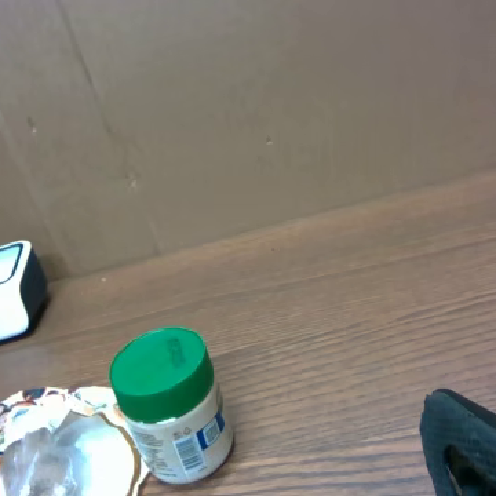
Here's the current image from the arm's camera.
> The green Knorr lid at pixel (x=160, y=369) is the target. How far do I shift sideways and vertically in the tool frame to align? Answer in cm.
left by 3.2 centimeters, then down by 11.7 centimeters
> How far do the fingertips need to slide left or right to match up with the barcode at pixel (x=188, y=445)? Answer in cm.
left by 1.4 centimeters
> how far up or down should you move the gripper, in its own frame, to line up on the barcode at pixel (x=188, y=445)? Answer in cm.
down by 15.9 centimeters
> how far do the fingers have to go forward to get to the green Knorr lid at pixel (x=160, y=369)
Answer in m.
approximately 0.152 meters
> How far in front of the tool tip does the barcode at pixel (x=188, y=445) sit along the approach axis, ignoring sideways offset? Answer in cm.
approximately 13.1 centimeters
